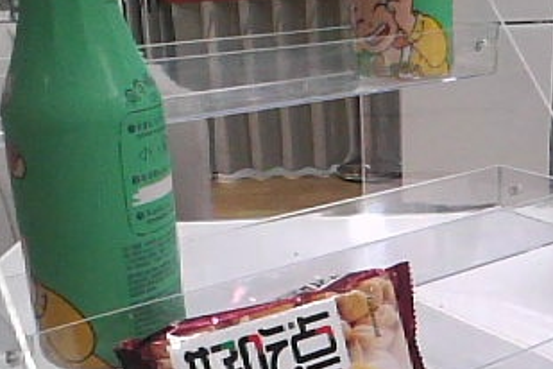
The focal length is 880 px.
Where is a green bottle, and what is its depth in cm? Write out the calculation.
Pixel: (81, 110)
Edges: (2, 124), (159, 100)
Apparent span = sqrt((159 - 2)^2 + (124 - 100)^2) = 159 px
Actual span ≈ 6.3 cm
Distance = focal length * actual span / apparent span = 880 * 6.3 / 159 = 34.9 cm
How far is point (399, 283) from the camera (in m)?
0.42
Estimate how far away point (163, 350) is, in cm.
34.7
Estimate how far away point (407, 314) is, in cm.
41.8
